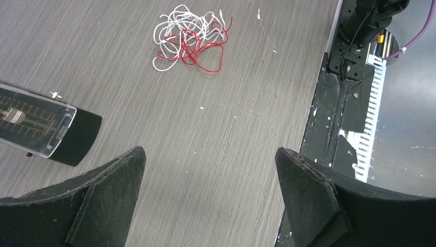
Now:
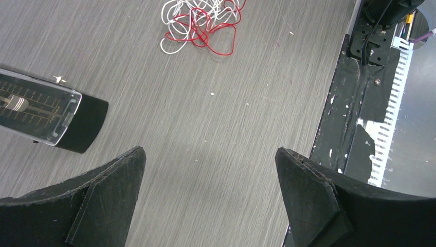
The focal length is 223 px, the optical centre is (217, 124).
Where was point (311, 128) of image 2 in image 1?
[296, 139]
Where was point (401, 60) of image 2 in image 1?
[376, 75]
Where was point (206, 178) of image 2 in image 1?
[196, 189]
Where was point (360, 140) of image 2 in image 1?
[343, 150]
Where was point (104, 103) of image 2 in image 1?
[97, 117]
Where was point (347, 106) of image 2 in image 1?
[329, 118]
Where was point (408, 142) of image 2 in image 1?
[387, 151]
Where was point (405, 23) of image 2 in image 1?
[377, 42]
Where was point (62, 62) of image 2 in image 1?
[58, 79]
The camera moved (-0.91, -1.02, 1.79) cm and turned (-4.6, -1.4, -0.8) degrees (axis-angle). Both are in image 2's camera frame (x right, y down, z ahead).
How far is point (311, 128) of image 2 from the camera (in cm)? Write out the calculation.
Match in image 1: (296, 139)
Lens distortion: small
Corrected for the turn = (296, 139) rotated by (4.6, 1.4, 0.8) degrees = (302, 122)
Shift in x = 302 - 311 = -9 px, too small to triangulate
Estimated depth ≈ 38.0 cm
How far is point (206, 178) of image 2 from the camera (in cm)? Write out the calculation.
Match in image 1: (196, 189)
Lens distortion: small
Corrected for the turn = (196, 189) rotated by (4.6, 1.4, 0.8) degrees = (201, 170)
Shift in y = 170 - 178 = -8 px, too small to triangulate
Estimated depth ≈ 35.8 cm
